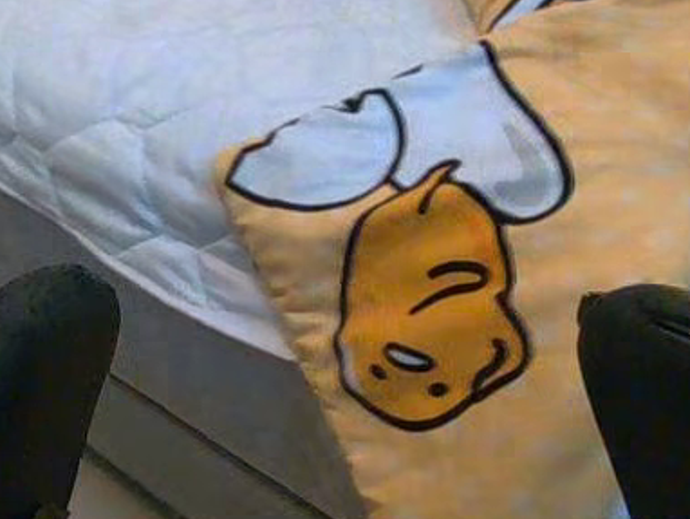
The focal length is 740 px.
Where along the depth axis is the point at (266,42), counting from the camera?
Maybe 0.606 meters.
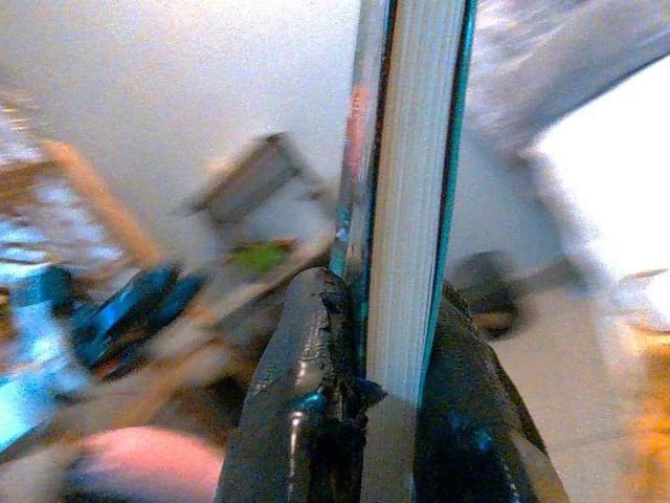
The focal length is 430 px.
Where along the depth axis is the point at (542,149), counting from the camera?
Maybe 1.020 meters.
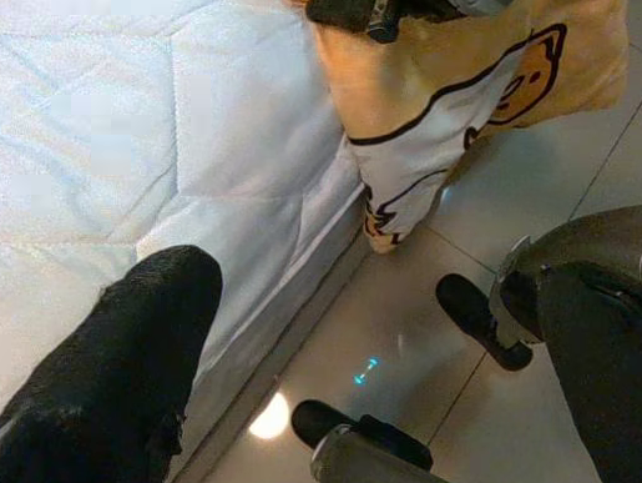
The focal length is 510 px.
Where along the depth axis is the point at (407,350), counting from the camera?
Maybe 0.766 meters.
